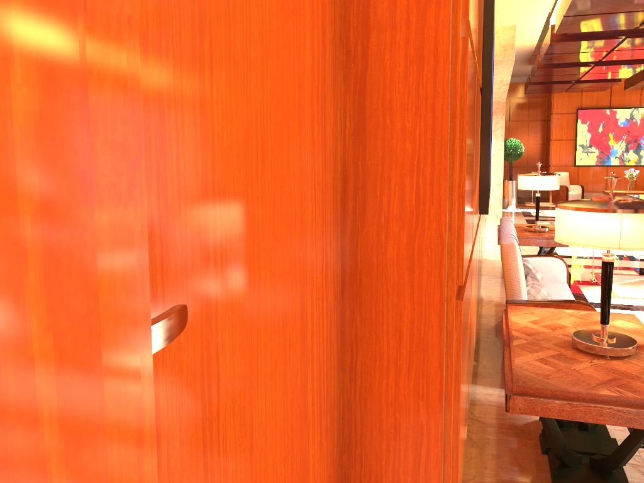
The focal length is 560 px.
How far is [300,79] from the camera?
1.35 meters

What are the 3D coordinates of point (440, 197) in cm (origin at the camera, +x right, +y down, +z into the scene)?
(35, -6, 164)

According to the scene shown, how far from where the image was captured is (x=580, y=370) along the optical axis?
230 cm

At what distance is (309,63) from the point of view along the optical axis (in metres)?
1.41

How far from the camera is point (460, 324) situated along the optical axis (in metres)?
1.74

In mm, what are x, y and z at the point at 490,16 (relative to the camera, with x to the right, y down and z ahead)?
(985, -1186, 3263)

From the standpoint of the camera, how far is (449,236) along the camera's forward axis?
1678 mm

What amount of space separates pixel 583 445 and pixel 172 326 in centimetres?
264

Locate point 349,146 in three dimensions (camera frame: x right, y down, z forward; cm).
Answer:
(8, -22, 171)

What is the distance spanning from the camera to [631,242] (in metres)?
2.27

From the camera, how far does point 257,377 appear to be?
1143 millimetres

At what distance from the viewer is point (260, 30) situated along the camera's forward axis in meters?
1.11

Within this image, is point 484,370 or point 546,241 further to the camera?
point 546,241

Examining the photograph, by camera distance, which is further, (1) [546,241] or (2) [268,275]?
(1) [546,241]

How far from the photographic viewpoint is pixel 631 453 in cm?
233

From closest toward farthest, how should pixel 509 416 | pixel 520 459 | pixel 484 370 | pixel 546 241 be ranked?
pixel 520 459 < pixel 509 416 < pixel 484 370 < pixel 546 241

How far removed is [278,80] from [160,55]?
1.49 feet

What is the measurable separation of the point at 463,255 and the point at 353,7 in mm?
818

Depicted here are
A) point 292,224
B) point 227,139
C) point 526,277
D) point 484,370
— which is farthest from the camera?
point 526,277

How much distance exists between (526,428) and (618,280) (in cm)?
435

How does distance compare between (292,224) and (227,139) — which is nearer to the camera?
(227,139)

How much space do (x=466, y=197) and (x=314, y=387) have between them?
29.7 inches

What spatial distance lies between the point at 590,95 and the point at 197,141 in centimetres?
1827
